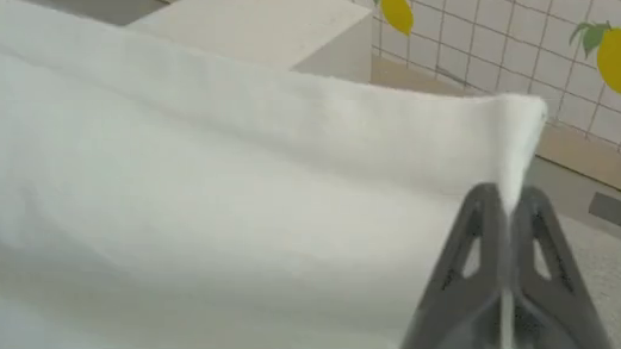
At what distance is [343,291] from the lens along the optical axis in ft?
0.530

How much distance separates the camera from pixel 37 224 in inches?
8.95

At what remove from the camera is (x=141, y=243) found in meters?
0.205

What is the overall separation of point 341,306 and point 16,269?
133 mm

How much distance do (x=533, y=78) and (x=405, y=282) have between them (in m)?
0.687

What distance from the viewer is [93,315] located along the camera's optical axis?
232mm

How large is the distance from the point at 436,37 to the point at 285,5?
22.2 cm

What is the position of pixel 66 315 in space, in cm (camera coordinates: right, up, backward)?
(-8.2, -4.9, -23.8)

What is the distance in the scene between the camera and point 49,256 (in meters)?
0.227

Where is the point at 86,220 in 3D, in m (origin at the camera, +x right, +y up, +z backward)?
(-0.069, -0.015, -0.216)

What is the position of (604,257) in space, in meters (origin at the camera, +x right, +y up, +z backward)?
(0.145, -0.044, -0.273)

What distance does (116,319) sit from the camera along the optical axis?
22.8 centimetres

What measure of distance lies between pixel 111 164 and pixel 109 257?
30 millimetres

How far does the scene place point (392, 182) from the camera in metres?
0.152

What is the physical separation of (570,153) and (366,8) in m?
0.368

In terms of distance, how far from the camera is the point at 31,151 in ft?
0.756

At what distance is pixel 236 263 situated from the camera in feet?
0.607
